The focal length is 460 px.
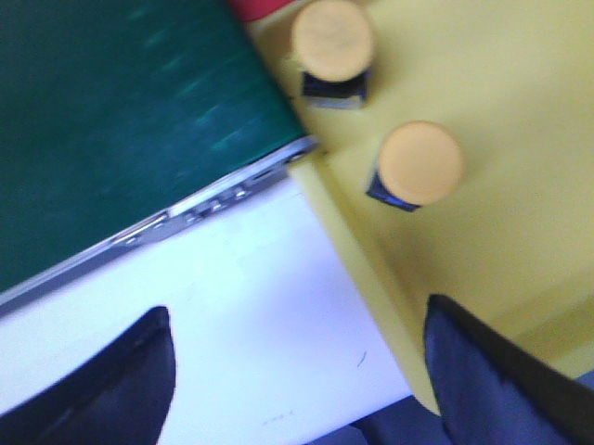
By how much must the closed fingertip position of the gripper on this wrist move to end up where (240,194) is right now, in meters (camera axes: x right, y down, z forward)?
(-0.030, -0.041, 0.113)

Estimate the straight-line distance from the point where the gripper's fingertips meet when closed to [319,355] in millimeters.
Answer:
179

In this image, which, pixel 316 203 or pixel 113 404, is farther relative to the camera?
pixel 316 203

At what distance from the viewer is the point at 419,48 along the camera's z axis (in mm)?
286

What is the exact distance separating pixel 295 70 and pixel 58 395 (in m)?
0.241

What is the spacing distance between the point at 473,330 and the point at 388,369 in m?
0.204

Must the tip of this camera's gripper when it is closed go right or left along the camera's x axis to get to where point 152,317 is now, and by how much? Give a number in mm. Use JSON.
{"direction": "left", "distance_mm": 35}

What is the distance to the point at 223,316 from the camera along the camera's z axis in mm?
288

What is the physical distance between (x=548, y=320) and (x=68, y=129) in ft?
0.944

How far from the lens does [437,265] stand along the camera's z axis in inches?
11.13

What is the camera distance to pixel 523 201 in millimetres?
281

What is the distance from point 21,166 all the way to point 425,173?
0.192 meters

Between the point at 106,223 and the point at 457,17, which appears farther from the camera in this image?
the point at 457,17

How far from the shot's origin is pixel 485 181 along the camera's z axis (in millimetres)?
283

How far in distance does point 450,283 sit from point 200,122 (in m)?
0.177

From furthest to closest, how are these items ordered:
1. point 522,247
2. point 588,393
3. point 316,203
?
1. point 522,247
2. point 316,203
3. point 588,393

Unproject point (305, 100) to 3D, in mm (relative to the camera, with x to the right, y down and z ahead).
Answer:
(7, -68, 281)

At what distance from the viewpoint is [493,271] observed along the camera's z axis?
28.1 centimetres

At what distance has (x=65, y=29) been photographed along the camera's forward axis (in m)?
0.222

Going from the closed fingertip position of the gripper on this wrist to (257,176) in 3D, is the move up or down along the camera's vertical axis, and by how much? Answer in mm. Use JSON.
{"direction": "up", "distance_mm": 49}

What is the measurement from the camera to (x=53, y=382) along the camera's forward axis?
29.1 centimetres

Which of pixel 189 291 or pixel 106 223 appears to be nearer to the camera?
pixel 106 223

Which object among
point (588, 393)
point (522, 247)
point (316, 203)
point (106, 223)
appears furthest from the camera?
point (522, 247)

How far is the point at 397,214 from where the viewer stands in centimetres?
28.4

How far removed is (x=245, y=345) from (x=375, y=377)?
0.083 metres

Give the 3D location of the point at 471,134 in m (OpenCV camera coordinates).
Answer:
(0.109, -0.047, 0.284)

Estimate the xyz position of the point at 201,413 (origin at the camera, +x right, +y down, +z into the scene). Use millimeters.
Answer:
(-58, 126, 288)
